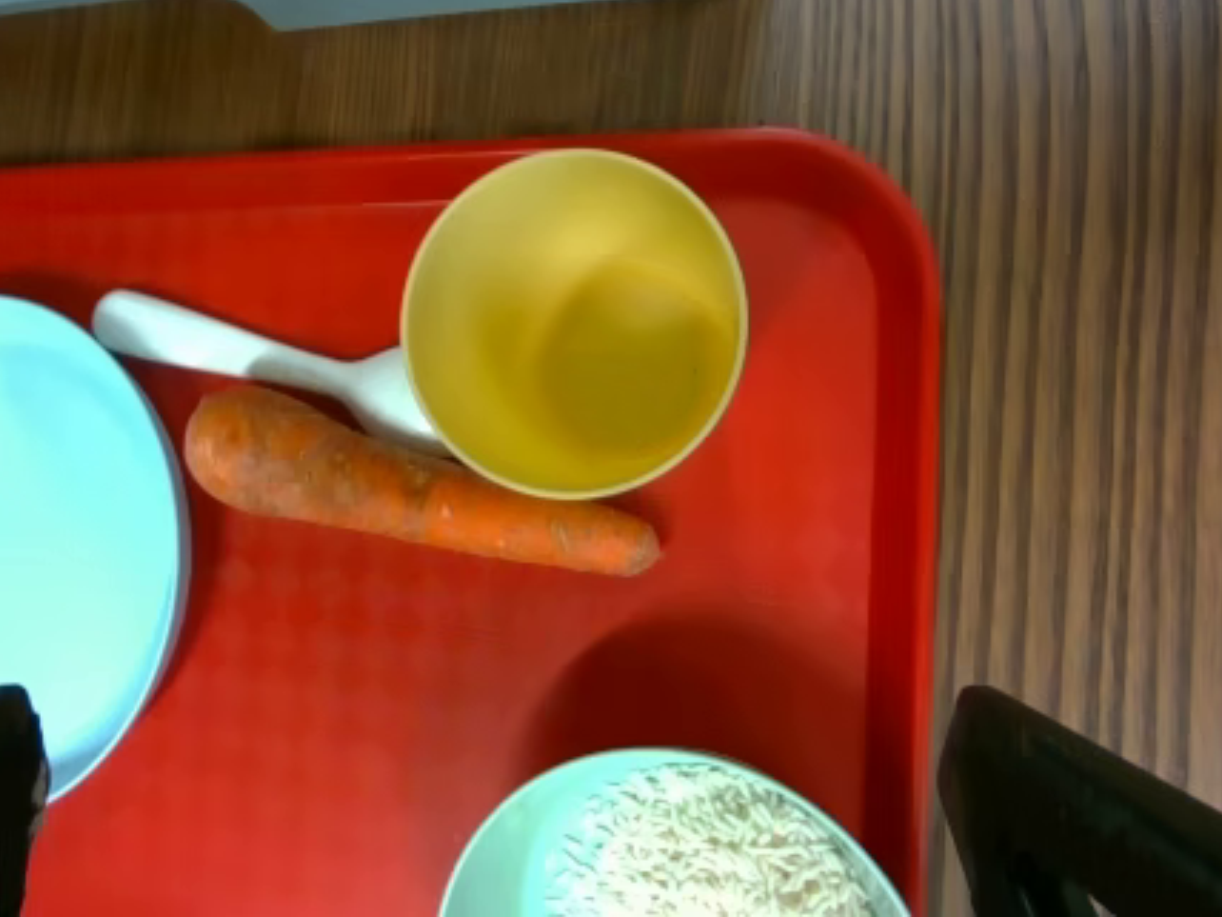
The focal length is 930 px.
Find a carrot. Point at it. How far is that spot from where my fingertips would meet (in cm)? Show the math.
Where the fingertips would meet: at (492, 734), depth ≈ 9.5 cm
Carrot: at (286, 464), depth ≈ 27.0 cm
Ahead = object depth - fingertip depth = 27.0 - 9.5 = 17.5 cm
Right of the fingertips ≈ -6.2 cm
Down from the fingertips ≈ -1.7 cm
Distance = sqrt(ahead^2 + right^2 + down^2) = sqrt(17.5^2 + (-6.2)^2 + (-1.7)^2) = 18.6 cm
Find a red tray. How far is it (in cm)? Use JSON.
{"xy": [395, 672], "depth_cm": 29.3}
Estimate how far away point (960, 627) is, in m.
0.248
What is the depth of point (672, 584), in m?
0.270
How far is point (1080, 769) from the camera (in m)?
0.074
